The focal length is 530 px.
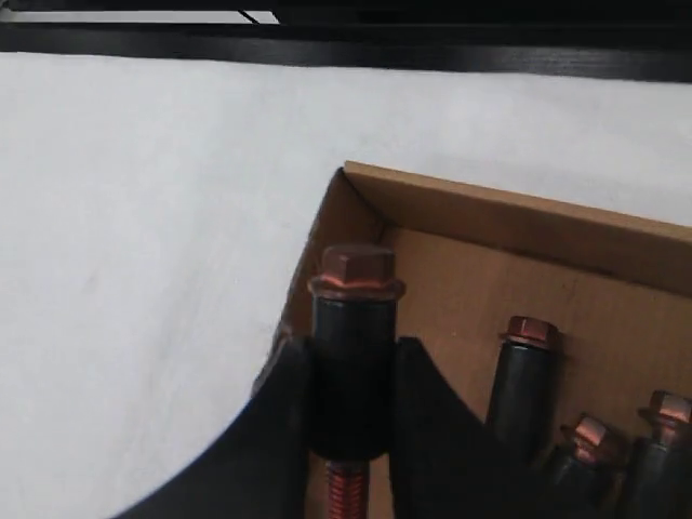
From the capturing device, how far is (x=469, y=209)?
0.18 meters

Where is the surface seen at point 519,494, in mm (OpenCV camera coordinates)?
(21, 32, 65)

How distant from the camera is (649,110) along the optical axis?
21.4cm

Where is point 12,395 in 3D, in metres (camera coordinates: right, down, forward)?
(-0.183, 0.087, 0.287)

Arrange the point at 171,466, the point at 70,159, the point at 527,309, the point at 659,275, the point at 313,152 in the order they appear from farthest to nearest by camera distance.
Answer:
the point at 70,159, the point at 313,152, the point at 171,466, the point at 527,309, the point at 659,275

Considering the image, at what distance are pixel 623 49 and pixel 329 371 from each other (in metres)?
0.21

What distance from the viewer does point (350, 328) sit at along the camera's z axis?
0.10 meters

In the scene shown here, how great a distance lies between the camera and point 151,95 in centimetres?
33.1

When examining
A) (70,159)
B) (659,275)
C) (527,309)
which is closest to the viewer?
(659,275)

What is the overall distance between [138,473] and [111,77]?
0.25 metres

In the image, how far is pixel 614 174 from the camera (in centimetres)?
20.5

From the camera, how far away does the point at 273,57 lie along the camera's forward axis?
1.004 feet

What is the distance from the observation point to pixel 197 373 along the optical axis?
24.5 cm

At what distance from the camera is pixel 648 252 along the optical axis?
15.9cm

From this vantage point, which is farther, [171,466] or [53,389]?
[53,389]

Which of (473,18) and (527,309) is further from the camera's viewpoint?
(473,18)

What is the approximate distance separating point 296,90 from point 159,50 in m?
0.13

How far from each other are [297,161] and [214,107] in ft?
0.24

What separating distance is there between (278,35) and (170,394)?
209 mm

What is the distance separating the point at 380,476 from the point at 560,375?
7.6cm

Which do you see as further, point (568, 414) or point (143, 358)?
point (143, 358)

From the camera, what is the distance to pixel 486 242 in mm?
207

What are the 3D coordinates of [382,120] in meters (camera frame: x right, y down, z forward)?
(0.015, -0.056, 0.257)
